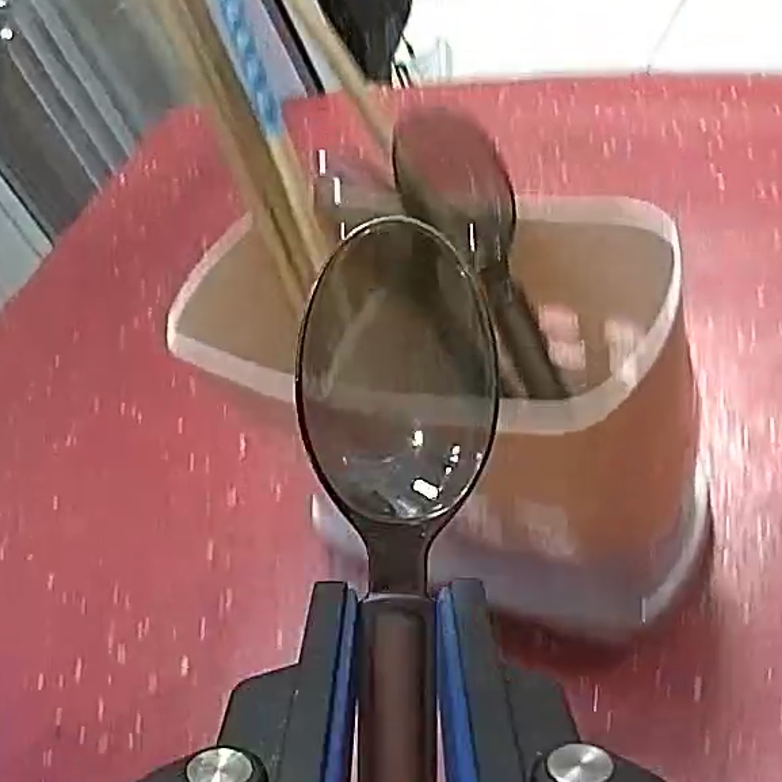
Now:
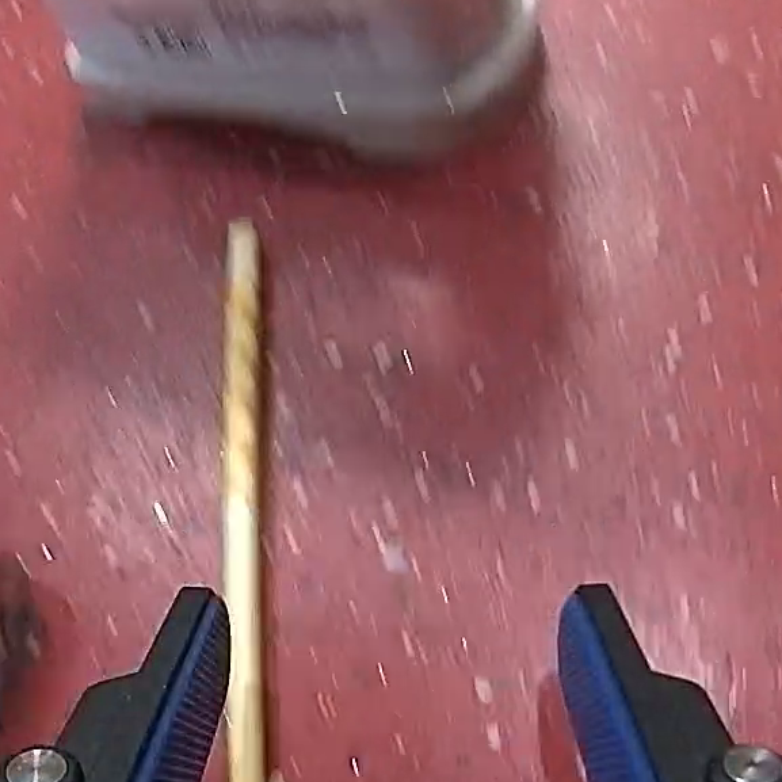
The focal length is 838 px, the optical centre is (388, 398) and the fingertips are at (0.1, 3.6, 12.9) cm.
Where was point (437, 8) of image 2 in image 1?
[632, 560]
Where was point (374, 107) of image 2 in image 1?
[576, 613]
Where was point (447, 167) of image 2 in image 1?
[634, 652]
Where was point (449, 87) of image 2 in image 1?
[639, 602]
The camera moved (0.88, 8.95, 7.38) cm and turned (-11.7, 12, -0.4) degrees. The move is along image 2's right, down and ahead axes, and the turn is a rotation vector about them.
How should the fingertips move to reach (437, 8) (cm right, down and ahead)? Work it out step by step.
In image 1: (632, 560)
Lens distortion: too large to triangulate
Depth ≈ 16.8 cm
Right of the camera ≈ 1.1 cm
Down from the camera ≈ -8.5 cm
From the fingertips = (right, down, depth) - fingertips = (1.1, -8.5, 16.8) - (0.1, 3.6, 12.9) = (1.0, -12.1, 3.9) cm
Between the fingers? no
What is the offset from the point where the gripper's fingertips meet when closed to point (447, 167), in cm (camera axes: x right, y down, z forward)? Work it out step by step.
In image 1: (634, 652)
Lens distortion: too large to triangulate
Depth ≈ 21.8 cm
Right of the camera ≈ 1.6 cm
Down from the camera ≈ -6.2 cm
From the fingertips = (right, down, depth) - fingertips = (1.6, -6.2, 21.8) - (0.1, 3.6, 12.9) = (1.5, -9.8, 8.9) cm
Between the fingers? no
